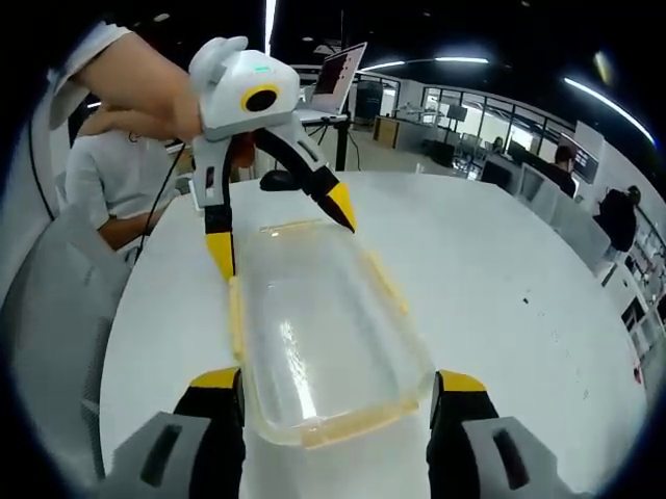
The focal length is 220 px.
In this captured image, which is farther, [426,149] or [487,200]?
[426,149]

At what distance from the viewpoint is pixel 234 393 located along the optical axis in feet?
0.25

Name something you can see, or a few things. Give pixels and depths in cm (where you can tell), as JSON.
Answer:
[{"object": "white table", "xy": [520, 303], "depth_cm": 24.4}, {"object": "open laptop", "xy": [342, 74]}, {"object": "clear plastic food container", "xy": [317, 343]}]

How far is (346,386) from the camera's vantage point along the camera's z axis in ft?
0.46

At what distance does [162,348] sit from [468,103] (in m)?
5.93

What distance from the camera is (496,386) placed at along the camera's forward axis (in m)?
0.16

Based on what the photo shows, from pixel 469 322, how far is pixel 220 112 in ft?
1.04

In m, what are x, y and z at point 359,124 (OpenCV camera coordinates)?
(0.680, -3.770, 4.972)

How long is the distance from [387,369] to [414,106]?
19.454ft

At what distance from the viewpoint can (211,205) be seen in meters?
0.15

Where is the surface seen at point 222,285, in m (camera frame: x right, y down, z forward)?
(-0.135, 0.025, 0.240)

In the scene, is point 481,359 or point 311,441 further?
point 481,359

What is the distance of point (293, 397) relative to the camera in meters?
0.13

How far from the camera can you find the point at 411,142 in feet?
13.62

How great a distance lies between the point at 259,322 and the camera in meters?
0.18

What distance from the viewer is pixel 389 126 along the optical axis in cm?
403.9

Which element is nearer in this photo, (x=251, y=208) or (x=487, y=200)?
(x=251, y=208)
